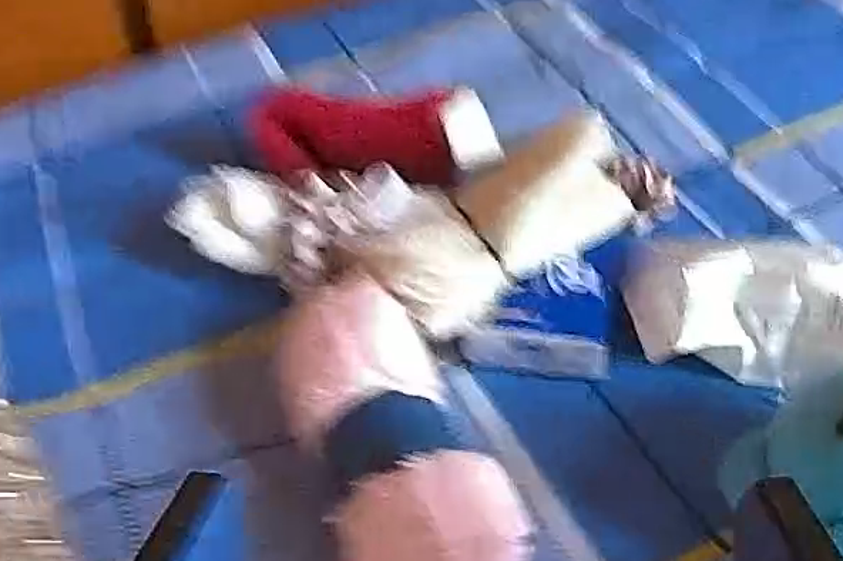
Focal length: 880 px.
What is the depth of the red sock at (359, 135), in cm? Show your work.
True size ~ 11.2 cm
Endpoints: (246, 134), (497, 137)
Size in pixels = sqrt((497 - 246)**2 + (137 - 134)**2) = 251 px
Distance = focal length * true size / size in pixels = 880 * 11.2 / 251 = 39.3 cm
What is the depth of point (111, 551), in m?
0.258
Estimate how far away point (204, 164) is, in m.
0.399
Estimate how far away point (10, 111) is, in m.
0.429
